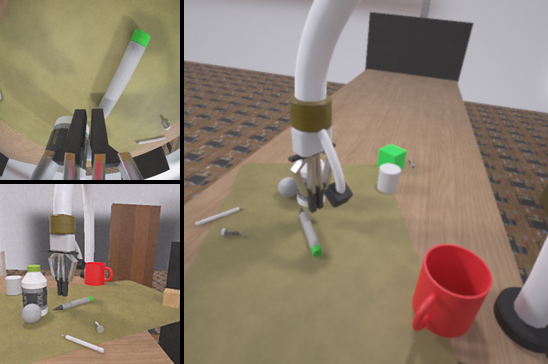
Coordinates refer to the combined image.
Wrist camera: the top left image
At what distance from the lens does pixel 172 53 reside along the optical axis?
0.266 feet

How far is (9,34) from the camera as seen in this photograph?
8.2 cm

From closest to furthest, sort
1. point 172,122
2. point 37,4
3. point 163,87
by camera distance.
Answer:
point 37,4
point 163,87
point 172,122

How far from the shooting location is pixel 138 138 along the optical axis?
166 millimetres

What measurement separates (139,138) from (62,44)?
218 mm

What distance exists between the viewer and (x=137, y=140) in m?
0.172

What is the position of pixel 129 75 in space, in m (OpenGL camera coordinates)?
(0.038, 0.014, -0.086)

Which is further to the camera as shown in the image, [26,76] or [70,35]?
[26,76]

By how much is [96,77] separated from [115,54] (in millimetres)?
33

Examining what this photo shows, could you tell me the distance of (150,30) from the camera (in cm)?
7.4

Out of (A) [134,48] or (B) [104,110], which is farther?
(B) [104,110]

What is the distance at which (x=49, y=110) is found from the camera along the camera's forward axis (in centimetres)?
14.0

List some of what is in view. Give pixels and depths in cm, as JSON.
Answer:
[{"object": "pencil", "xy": [150, 140], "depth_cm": 16.5}, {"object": "marker", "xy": [125, 70], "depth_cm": 8.4}, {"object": "bolt", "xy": [166, 125], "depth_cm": 13.2}]

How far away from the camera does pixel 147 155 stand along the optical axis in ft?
3.662

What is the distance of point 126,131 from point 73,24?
18.1 cm

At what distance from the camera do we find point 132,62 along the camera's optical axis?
0.079 m

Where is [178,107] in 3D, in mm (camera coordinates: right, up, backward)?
(163, -33, -121)

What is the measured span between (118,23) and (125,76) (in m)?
0.054
